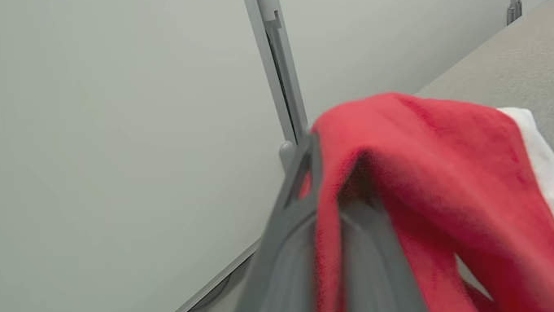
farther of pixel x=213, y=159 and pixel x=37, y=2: Pixel x=213, y=159
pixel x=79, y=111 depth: 0.59 m
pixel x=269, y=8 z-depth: 0.74 m
